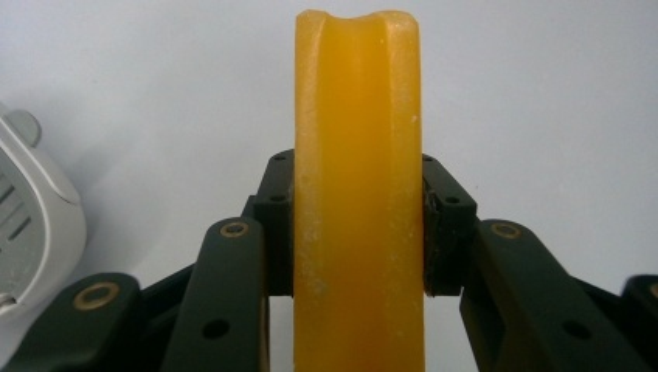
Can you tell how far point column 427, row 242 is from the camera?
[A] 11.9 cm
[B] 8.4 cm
[B] 8.4 cm
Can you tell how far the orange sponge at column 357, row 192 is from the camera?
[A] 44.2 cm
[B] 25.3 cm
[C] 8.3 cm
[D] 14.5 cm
[C] 8.3 cm
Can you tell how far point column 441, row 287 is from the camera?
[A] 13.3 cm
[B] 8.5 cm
[B] 8.5 cm
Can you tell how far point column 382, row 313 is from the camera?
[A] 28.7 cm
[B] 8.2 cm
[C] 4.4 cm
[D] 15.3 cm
[B] 8.2 cm
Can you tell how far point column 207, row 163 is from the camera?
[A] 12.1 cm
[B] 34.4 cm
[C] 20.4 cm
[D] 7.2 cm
[C] 20.4 cm
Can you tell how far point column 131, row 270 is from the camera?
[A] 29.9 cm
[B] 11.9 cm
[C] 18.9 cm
[C] 18.9 cm
